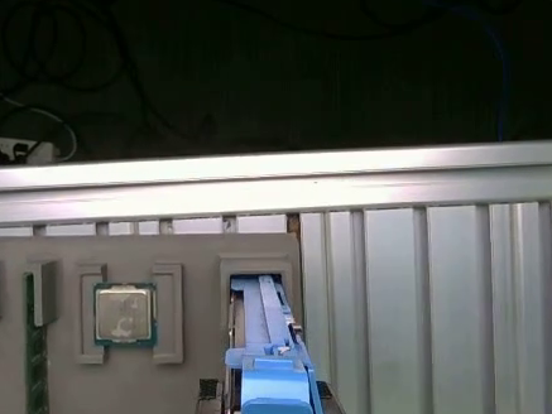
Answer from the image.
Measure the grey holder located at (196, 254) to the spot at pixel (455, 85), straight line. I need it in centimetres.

~104.9 cm

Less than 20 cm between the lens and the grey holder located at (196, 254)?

No

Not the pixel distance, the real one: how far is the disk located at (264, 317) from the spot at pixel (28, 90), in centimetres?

~112.8 cm

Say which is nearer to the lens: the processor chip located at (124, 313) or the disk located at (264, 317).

The disk

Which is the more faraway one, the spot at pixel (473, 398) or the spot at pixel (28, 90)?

The spot at pixel (28, 90)

